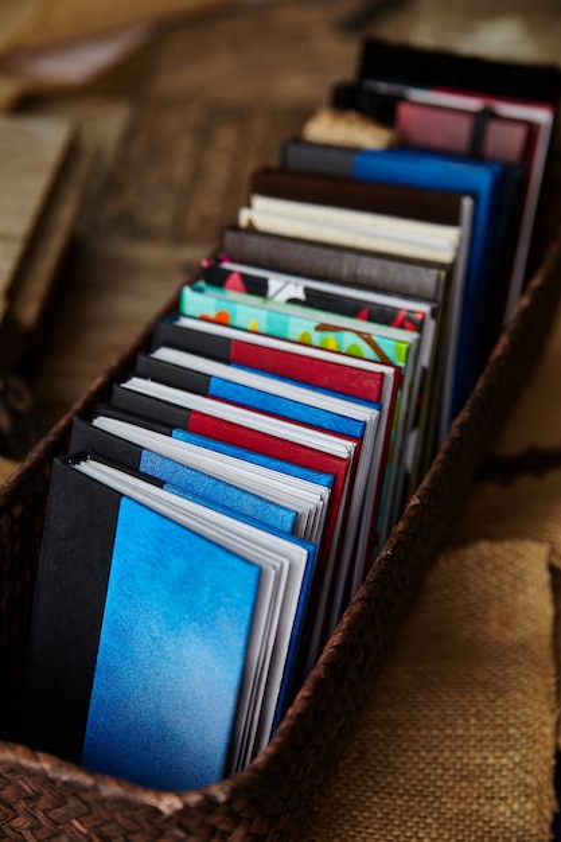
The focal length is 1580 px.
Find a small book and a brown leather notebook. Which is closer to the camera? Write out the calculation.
Small book: at (155, 628), depth ~ 64.0 cm
Brown leather notebook: at (334, 262), depth ~ 76.3 cm
Compare the depths: 64.0 < 76.3
Answer: small book
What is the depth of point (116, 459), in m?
0.674
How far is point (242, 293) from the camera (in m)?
0.754
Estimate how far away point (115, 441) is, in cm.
67.2
